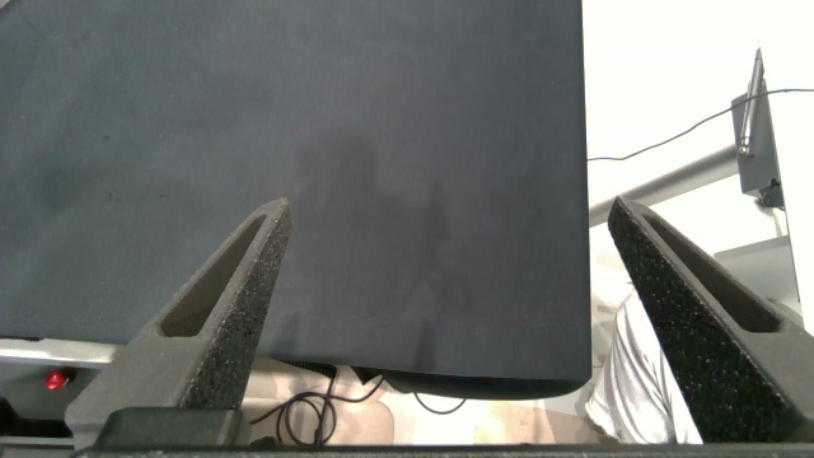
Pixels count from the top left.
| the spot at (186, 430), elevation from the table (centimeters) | 25.6 |
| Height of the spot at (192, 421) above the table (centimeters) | 25.5 |
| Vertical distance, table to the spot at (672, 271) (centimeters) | 25.2 |
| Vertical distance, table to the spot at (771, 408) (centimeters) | 27.1 |
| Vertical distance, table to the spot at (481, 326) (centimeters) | 0.0 |
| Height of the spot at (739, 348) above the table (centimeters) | 26.7 |
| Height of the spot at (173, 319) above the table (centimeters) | 23.5 |
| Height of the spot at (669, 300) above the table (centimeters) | 24.9 |
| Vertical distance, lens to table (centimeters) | 32.6 |
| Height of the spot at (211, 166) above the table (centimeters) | 0.0 |
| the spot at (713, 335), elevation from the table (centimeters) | 26.1 |
